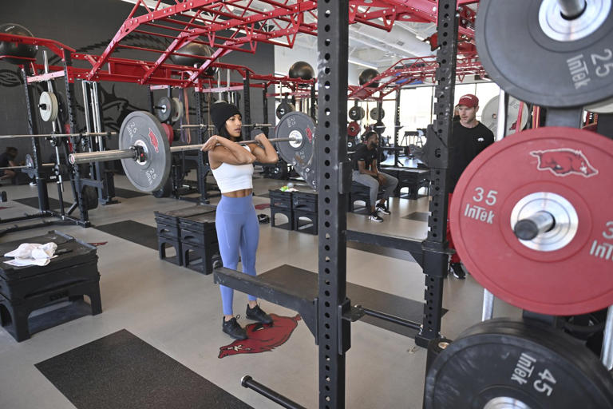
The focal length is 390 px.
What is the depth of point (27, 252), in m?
2.316
